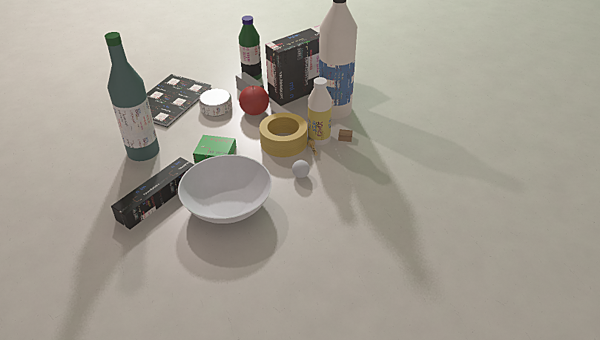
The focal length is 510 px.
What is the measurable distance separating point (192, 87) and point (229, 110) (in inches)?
5.99

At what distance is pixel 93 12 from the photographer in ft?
5.948

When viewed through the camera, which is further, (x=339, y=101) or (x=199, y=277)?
(x=339, y=101)

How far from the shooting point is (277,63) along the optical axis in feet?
4.224

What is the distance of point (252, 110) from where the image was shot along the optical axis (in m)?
1.298

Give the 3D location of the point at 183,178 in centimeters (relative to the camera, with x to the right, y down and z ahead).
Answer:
(-24.3, 1.8, 107.1)

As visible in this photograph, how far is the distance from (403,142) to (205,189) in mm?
488

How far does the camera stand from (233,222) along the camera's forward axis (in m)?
1.016

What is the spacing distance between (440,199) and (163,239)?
0.582 meters

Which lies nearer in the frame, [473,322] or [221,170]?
[473,322]

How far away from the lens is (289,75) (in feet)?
4.343

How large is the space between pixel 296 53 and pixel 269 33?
0.426 m

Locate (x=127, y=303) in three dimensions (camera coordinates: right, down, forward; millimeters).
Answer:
(-305, 236, 910)

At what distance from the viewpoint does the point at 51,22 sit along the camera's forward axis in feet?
5.769

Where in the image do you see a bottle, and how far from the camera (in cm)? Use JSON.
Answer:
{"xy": [130, 104], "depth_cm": 109.9}

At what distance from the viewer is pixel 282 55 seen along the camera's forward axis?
4.177ft

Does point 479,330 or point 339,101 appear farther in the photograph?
point 339,101

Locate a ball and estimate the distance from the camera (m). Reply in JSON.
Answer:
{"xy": [300, 168], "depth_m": 1.126}

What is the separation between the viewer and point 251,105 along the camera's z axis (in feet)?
4.226

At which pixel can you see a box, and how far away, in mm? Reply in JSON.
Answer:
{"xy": [150, 194], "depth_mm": 1055}
